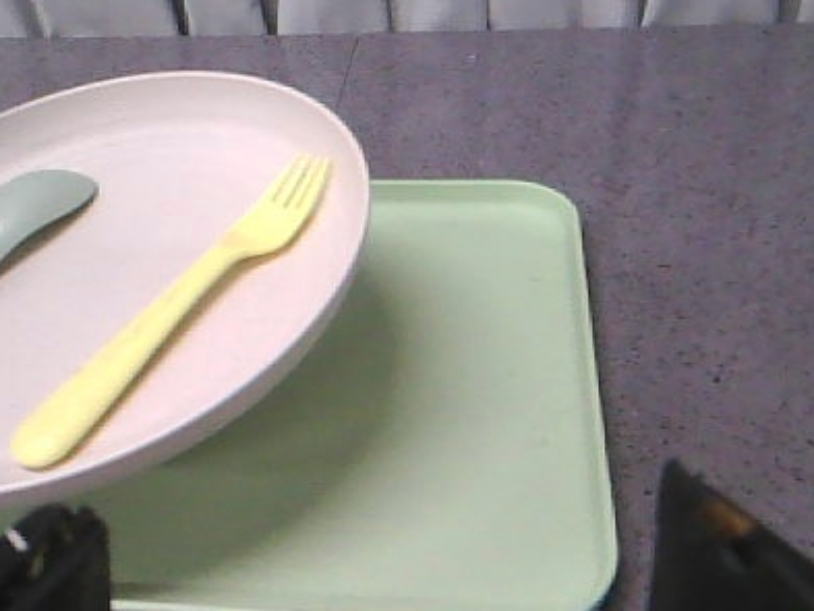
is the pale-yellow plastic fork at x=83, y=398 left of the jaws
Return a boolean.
True
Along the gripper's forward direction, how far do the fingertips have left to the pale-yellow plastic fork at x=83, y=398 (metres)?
Roughly 0.213 meters.
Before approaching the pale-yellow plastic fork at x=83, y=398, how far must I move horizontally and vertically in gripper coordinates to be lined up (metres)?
Left by 0.096 meters, down by 0.085 meters.
